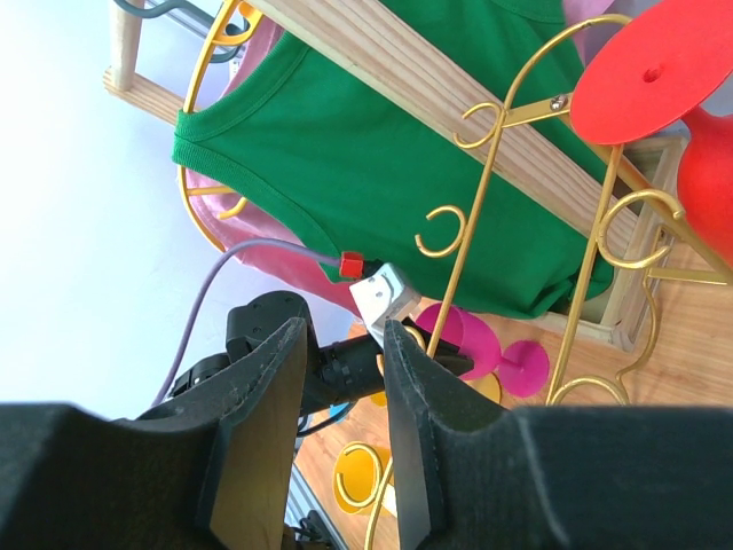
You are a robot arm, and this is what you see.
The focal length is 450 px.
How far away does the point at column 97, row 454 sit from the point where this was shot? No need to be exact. 39 mm
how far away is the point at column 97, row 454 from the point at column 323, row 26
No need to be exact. 298 mm
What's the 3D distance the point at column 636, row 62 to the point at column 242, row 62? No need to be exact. 269 mm
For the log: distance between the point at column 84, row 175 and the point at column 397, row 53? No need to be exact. 665 mm
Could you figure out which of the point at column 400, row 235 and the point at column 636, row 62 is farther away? the point at column 400, row 235
